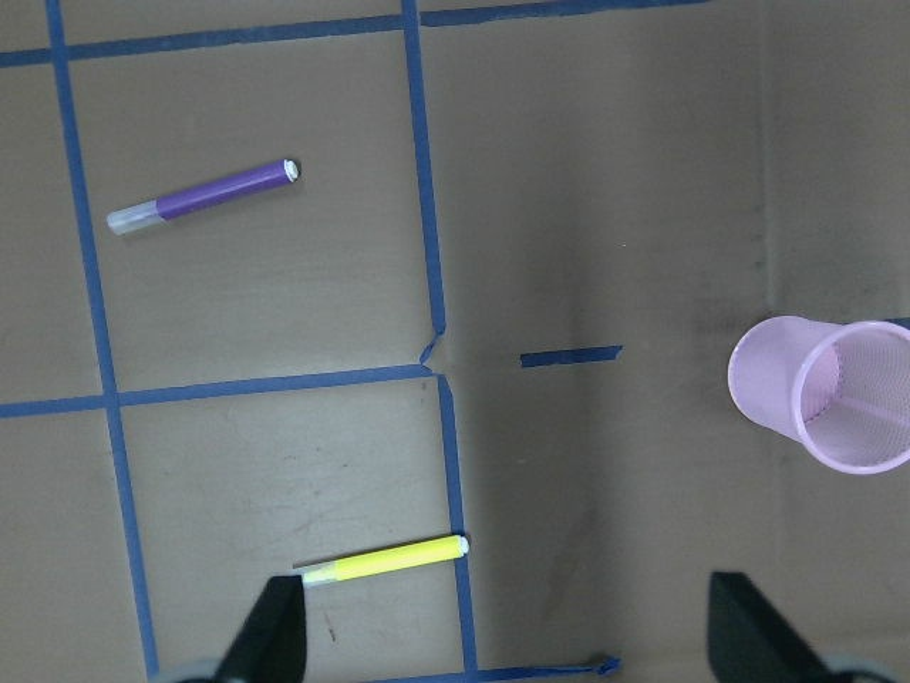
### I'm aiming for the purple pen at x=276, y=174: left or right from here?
Left.

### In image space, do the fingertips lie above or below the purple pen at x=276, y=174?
Below.

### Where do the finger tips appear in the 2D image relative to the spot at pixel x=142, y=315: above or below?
Below.

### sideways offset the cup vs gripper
Right: 25.2 cm.

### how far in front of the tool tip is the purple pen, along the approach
30.5 cm.

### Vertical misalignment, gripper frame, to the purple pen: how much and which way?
Up: 14.2 cm.

